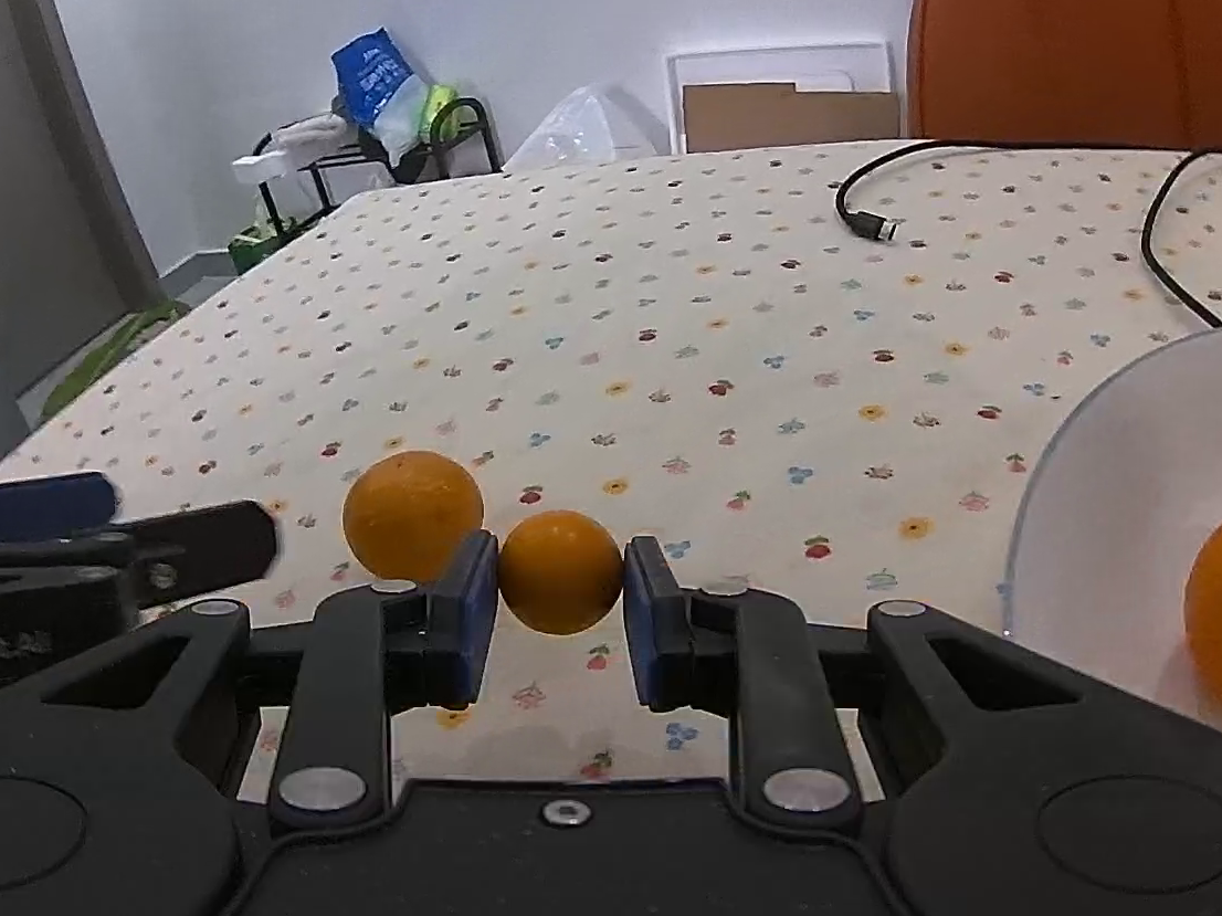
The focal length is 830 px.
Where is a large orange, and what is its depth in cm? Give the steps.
Position in the image: (410, 509)
Opposite edges: (365, 568), (451, 460)
Apparent size = √((451 - 365)² + (568 - 460)²) = 138 px
Physical size ≈ 3.8 cm
Distance from the camera = focal length × physical size / apparent size = 830 × 3.8 / 138 = 22.9 cm
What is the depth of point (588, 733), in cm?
17.3
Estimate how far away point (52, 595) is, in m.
0.109
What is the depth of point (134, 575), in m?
0.138
